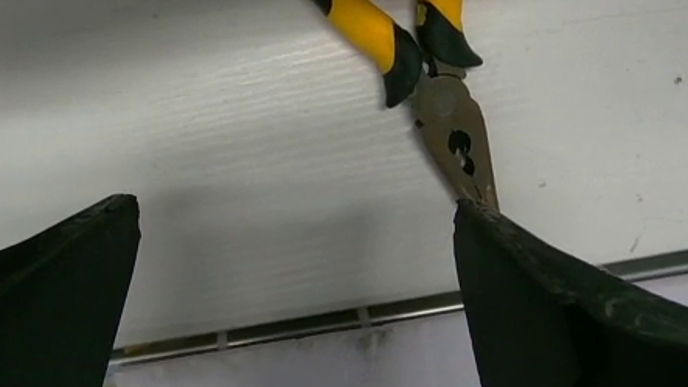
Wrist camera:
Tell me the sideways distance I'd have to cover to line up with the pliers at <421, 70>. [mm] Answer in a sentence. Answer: The off-center distance of the pliers at <421, 70> from the gripper centerline is 40mm to the right.
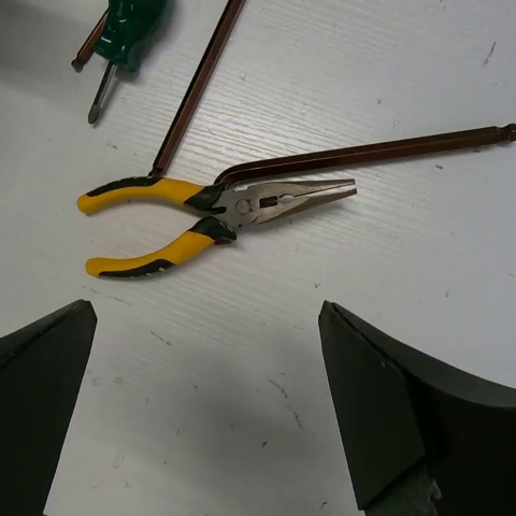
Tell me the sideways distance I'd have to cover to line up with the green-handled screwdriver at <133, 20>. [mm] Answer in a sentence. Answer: The off-center distance of the green-handled screwdriver at <133, 20> from the gripper centerline is 47mm to the left.
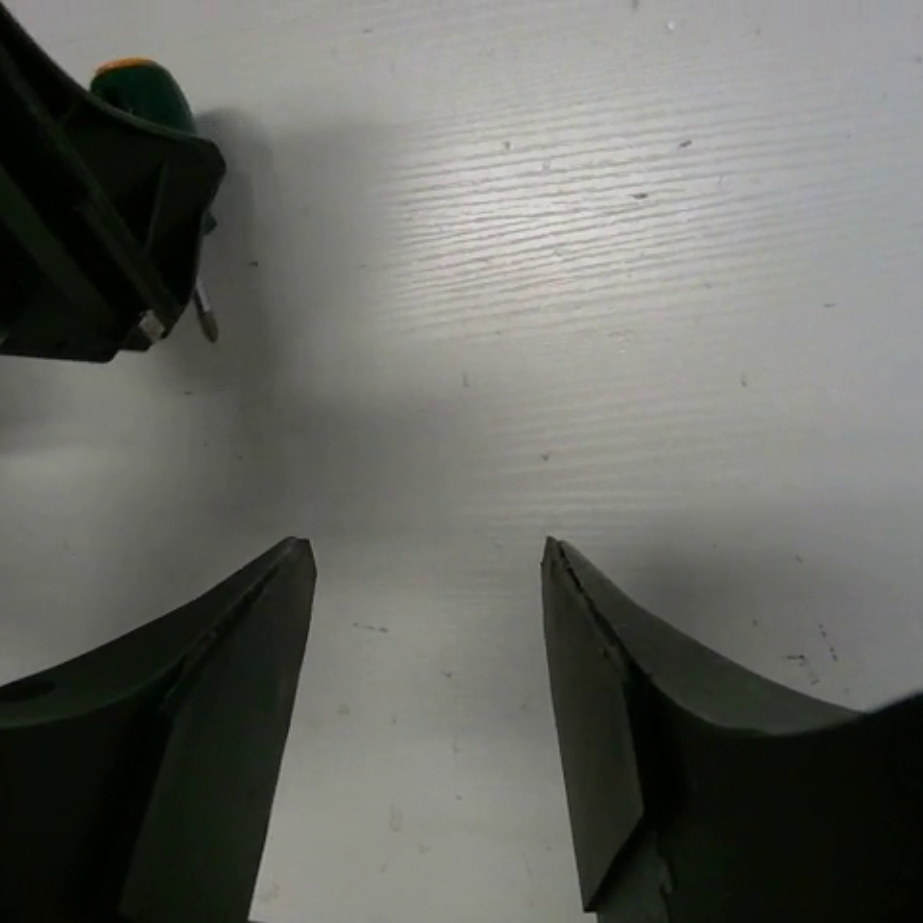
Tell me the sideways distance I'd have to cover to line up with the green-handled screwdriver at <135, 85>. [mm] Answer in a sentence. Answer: The off-center distance of the green-handled screwdriver at <135, 85> from the gripper centerline is 104mm to the left.
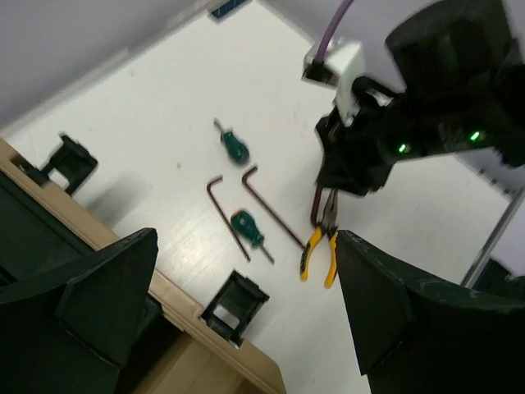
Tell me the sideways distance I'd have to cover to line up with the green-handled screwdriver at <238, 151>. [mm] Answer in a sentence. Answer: The off-center distance of the green-handled screwdriver at <238, 151> from the gripper centerline is 27mm to the left.
